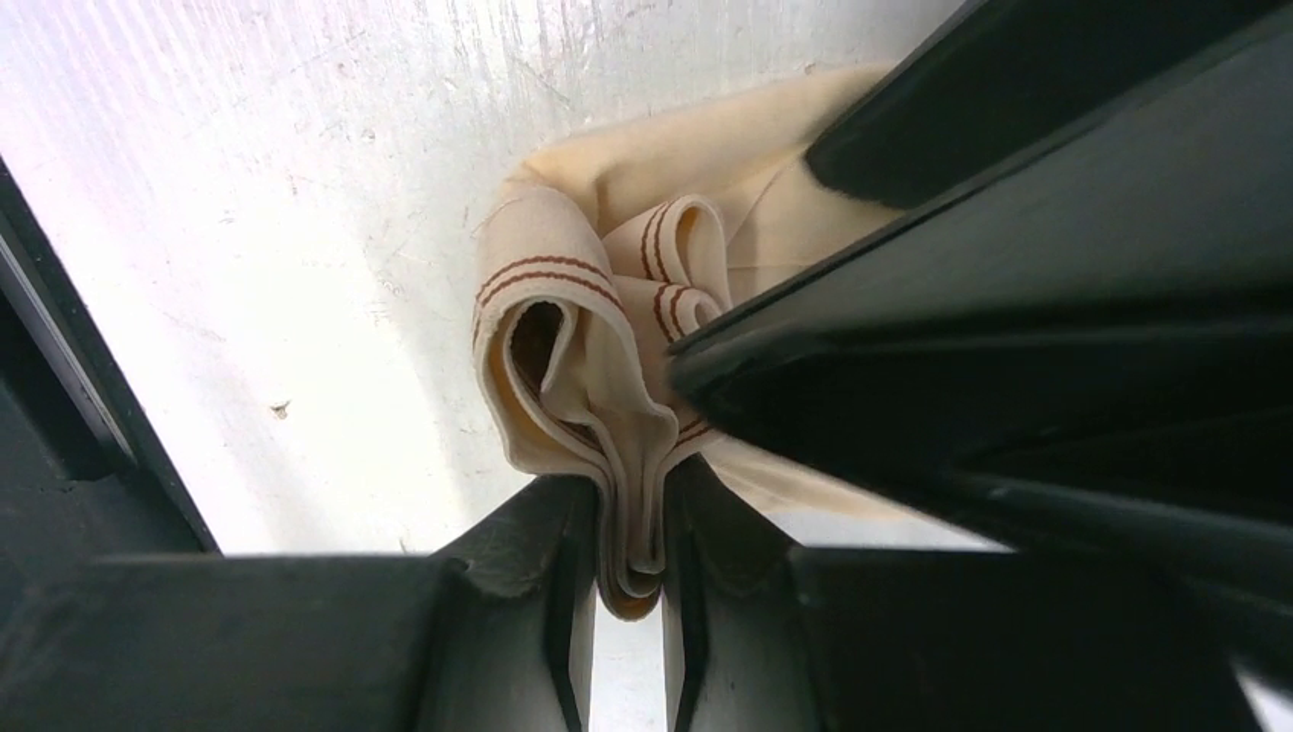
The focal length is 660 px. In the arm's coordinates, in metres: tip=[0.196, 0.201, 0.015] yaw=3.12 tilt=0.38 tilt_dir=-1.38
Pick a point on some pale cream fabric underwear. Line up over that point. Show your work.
Pale cream fabric underwear: at (567, 343)
Going straight down, the gripper lands at: (628, 446)
Offset right in the picture ≈ -0.005 m
Offset up in the picture ≈ 0.045 m
Picture right, in the arm's axes = (cos(yaw), sin(yaw)) = (cos(3.12), sin(3.12)) = (-1.000, 0.022)
Picture up, in the arm's axes = (-sin(yaw), cos(yaw)) = (-0.022, -1.000)
Move = offset right × picture right + offset up × picture up = -0.005 × (-1.000, 0.022) + 0.045 × (-0.022, -1.000) = (0.004, -0.045) m
Target = tip + move = (0.196, 0.201) + (0.004, -0.045) = (0.200, 0.156) m
Length of the move = √(0.004² + (-0.045)²) = 0.045 m
Lined up before moving (within 0.02 m)? 0.045 ≥ 0.02, so no
